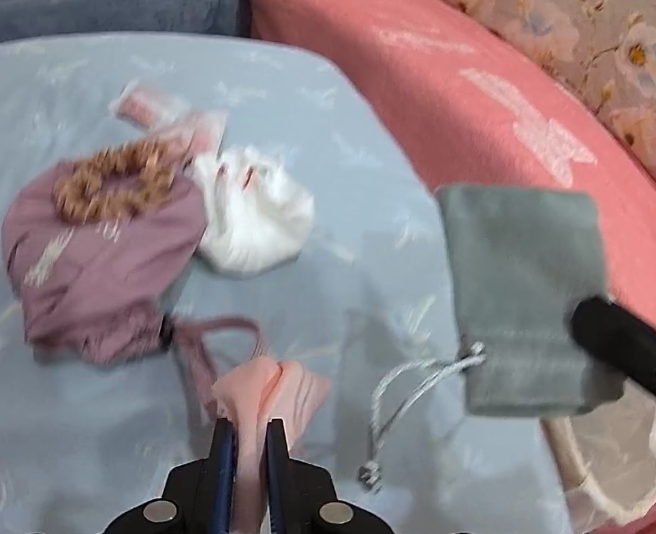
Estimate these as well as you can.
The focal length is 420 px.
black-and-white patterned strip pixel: Not in this picture
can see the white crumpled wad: Yes
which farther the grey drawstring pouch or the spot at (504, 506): The spot at (504, 506)
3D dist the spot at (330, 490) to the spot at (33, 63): 43 centimetres
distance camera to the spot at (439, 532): 19 centimetres
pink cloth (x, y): (268, 404)
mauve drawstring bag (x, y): (101, 274)
